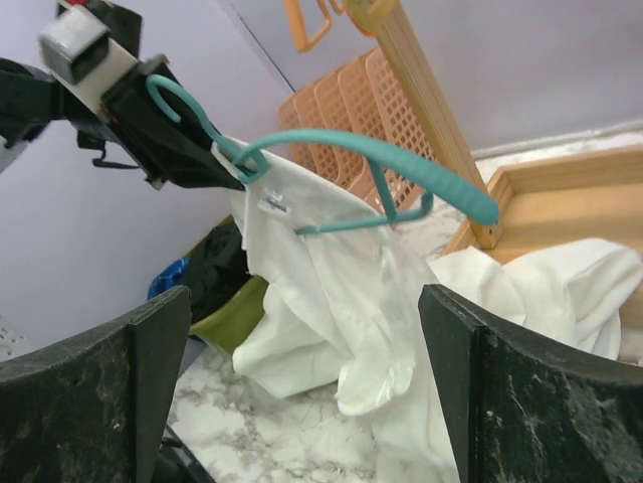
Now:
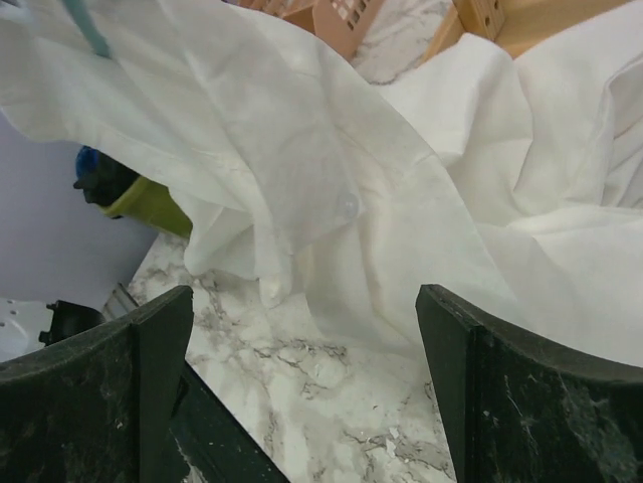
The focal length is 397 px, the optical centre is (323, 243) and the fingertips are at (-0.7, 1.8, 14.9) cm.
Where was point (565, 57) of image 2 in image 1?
[540, 265]
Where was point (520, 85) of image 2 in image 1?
[510, 281]
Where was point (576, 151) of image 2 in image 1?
[554, 325]
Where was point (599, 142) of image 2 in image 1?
[567, 320]
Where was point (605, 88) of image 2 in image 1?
[564, 287]
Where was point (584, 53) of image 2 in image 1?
[551, 265]
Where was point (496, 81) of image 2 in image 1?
[491, 279]
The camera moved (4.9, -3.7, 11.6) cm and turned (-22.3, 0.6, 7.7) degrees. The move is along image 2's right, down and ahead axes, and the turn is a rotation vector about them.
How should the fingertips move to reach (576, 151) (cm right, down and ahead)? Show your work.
In image 1: (554, 325)
Lens distortion: small
With the camera's turn undone = (554, 325) rotated by (22.3, -0.6, -7.7) degrees = (549, 137)
Parallax in x = 549 - 576 = -27 px
Pixels from centre = 549 - 323 = 226 px
Depth = (focal length * move right - pixels from centre * move ahead) / parallax = (397 * 4.9 - 226 * 11.6) / (-27) = (1945.3 - 2621.6) / (-27) = -676.3 / (-27) = 25.0 cm
Right of the camera ~ 16.1 cm
Down from the camera ~ -5.8 cm
From the fingertips = (right, down, depth) - fingertips = (16.1, -5.8, 25.0) - (-0.7, 1.8, 14.9) = (16.8, -7.6, 10.1) cm
Between the fingers? no
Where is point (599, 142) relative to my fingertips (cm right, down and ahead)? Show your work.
In image 1: (567, 320)
Lens distortion: small
With the camera's turn undone = (567, 320) rotated by (22.3, -0.6, -7.7) degrees = (563, 130)
Parallax in x = 563 - 599 = -36 px
Pixels from centre = 563 - 323 = 240 px
Depth = (focal length * move right - pixels from centre * move ahead) / parallax = (397 * 4.9 - 240 * 11.6) / (-36) = (1945.3 - 2784) / (-36) = -838.7 / (-36) = 23.3 cm
Right of the camera ~ 16.4 cm
Down from the camera ~ -6.1 cm
From the fingertips = (right, down, depth) - fingertips = (16.4, -6.1, 23.3) - (-0.7, 1.8, 14.9) = (17.1, -7.9, 8.4) cm
Between the fingers? no
